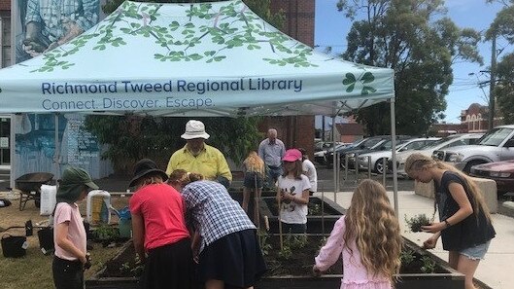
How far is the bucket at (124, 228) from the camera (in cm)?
737.1
